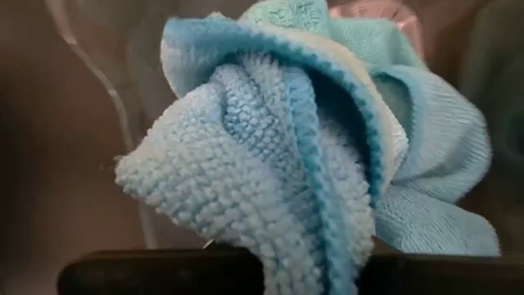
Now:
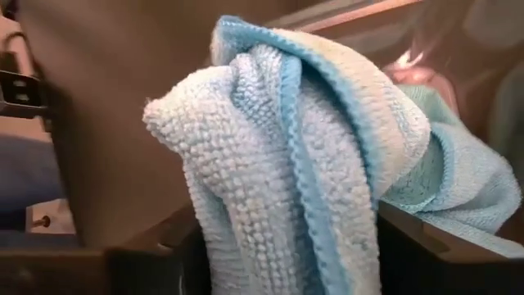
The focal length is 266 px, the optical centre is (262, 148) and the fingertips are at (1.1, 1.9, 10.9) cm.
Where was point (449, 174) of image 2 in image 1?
[419, 130]
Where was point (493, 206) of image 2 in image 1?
[461, 171]
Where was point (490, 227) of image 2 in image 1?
[454, 197]
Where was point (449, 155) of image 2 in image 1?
[419, 107]
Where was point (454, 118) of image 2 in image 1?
[420, 60]
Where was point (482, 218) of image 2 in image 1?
[448, 187]
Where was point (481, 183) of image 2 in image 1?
[451, 142]
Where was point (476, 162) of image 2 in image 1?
[447, 115]
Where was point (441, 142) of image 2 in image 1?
[408, 89]
